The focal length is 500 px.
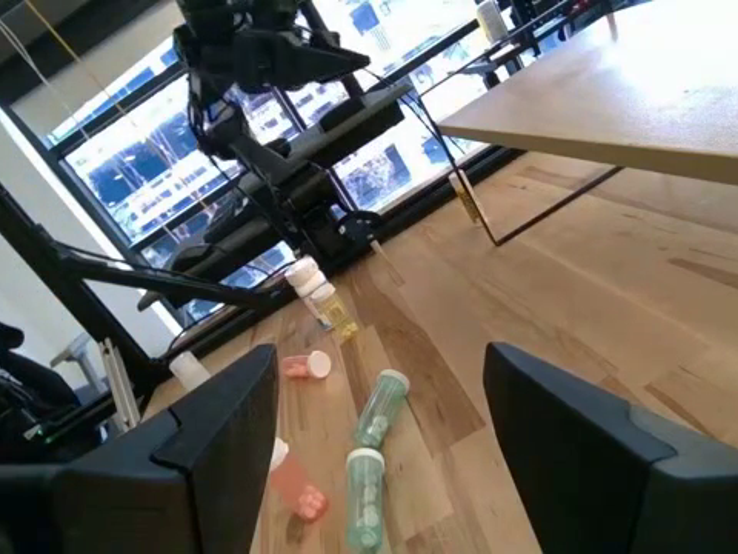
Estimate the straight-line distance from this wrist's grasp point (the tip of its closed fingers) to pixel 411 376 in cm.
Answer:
32.8

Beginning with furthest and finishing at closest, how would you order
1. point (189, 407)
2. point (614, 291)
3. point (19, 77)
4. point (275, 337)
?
1. point (19, 77)
2. point (275, 337)
3. point (614, 291)
4. point (189, 407)

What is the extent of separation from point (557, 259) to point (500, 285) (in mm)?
56

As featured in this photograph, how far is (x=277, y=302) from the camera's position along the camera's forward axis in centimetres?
76.6

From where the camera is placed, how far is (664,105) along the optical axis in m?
0.23

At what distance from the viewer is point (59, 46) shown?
8.728 ft

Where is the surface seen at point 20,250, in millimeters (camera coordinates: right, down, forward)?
(-480, -37, 653)

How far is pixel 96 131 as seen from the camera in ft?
9.29

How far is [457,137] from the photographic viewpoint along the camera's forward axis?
43.8 cm

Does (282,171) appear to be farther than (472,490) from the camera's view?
Yes

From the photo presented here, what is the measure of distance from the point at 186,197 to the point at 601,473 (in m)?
3.25

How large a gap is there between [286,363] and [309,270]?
117 millimetres

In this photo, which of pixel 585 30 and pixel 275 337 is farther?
pixel 275 337

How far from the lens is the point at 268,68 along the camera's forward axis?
1.757 feet

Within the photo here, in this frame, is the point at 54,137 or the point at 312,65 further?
the point at 54,137

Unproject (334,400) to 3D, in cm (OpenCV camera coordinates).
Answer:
(-3.2, 11.4, 45.6)

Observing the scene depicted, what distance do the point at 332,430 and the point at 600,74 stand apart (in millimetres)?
334

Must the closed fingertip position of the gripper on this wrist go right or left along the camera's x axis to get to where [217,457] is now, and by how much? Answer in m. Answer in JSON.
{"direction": "left", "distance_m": 0.025}

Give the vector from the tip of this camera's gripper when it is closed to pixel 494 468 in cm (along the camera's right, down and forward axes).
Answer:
(7.2, 9.8, 19.7)

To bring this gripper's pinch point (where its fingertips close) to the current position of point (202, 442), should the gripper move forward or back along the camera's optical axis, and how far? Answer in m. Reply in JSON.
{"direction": "back", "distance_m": 0.047}

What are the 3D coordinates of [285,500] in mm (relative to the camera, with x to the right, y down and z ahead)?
(-61, 162, 354)

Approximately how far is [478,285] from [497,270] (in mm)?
26

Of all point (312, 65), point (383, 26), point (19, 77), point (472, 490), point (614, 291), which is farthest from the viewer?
point (383, 26)

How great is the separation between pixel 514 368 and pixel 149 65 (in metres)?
3.24

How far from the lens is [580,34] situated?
19.44 inches

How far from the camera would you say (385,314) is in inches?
21.68

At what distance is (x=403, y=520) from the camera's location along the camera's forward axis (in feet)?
1.01
